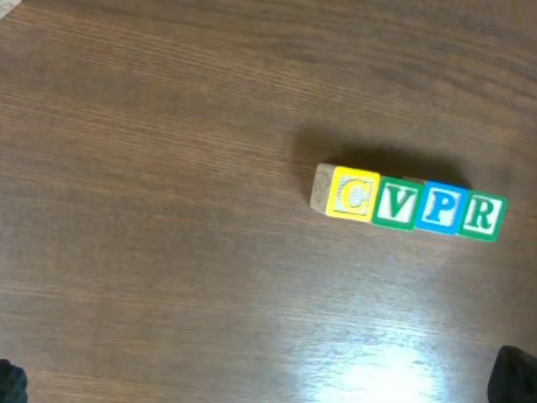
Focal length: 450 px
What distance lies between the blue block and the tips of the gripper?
Straight-line range from the fingertips to the blue block: 22.4 centimetres.

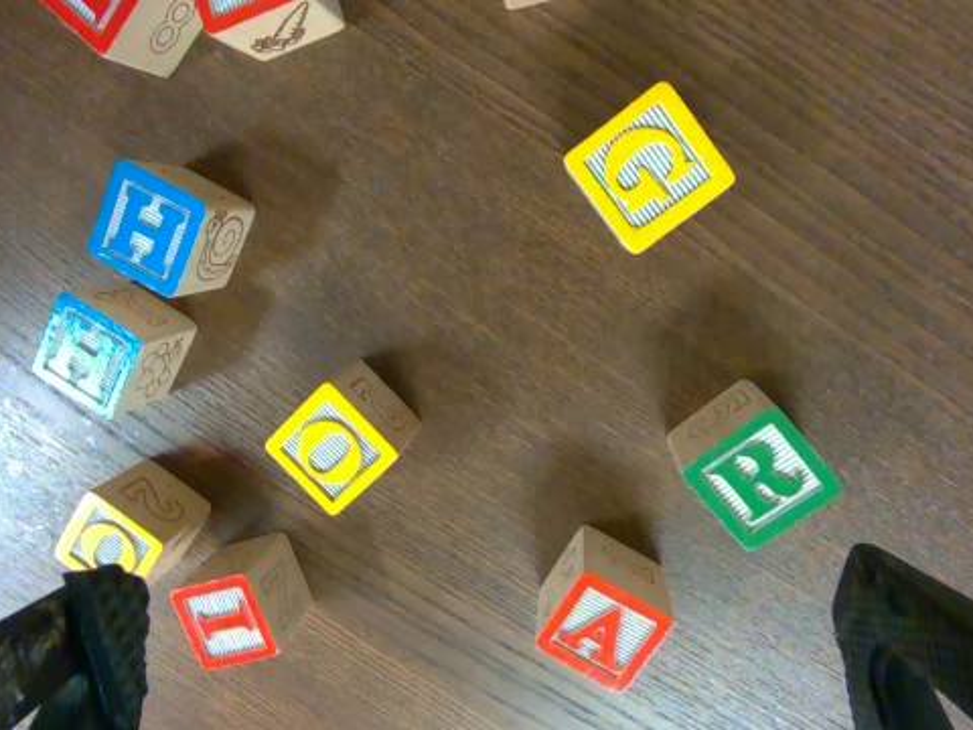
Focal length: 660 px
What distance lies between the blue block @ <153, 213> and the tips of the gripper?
Straight-line range from the fingertips to the blue block @ <153, 213>: 14.8 centimetres.

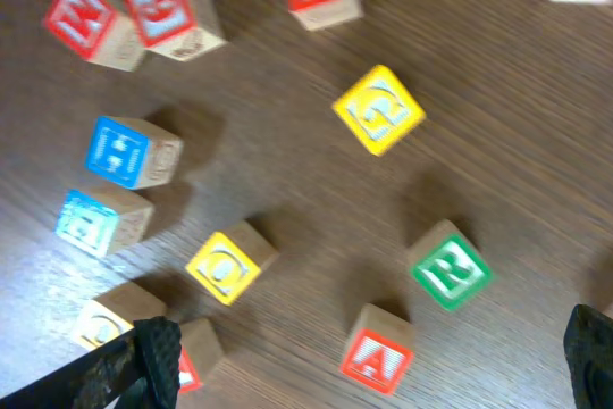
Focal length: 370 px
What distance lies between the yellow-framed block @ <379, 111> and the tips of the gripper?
Straight-line range from the fingertips to the yellow-framed block @ <379, 111>: 10.9 centimetres.

